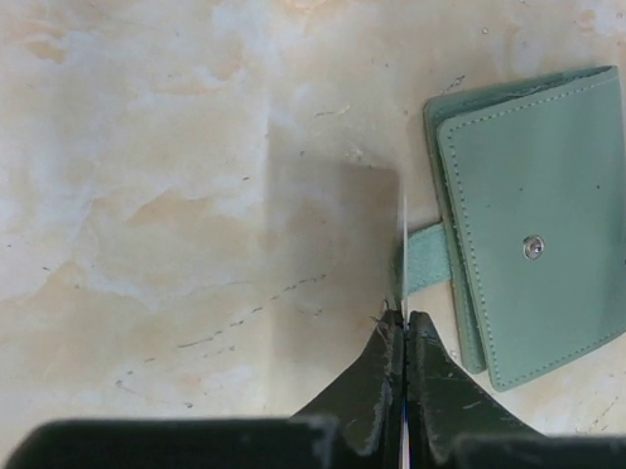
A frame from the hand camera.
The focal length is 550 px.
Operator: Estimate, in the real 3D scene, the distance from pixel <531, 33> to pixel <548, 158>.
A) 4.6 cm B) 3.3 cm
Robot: A
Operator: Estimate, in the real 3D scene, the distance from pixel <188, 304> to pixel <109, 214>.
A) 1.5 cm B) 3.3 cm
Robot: B
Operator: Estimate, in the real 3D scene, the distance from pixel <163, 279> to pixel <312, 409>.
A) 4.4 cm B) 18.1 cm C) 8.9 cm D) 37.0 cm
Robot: C
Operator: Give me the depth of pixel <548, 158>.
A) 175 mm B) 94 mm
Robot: A
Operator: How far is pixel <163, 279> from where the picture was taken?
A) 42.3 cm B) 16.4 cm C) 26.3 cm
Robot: B
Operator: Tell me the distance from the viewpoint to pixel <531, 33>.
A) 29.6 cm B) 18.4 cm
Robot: B
